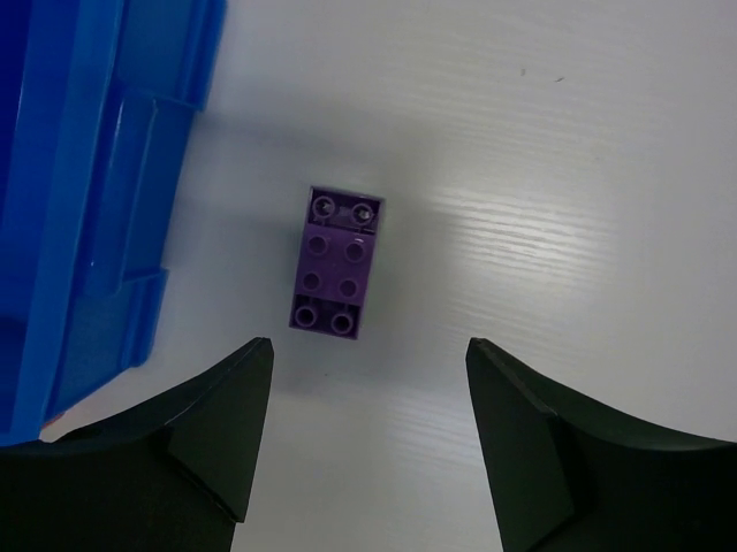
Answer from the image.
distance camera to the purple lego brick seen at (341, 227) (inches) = 8
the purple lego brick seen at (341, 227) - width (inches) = 1
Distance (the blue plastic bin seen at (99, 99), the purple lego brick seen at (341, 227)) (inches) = 4
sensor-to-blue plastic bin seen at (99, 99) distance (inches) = 5
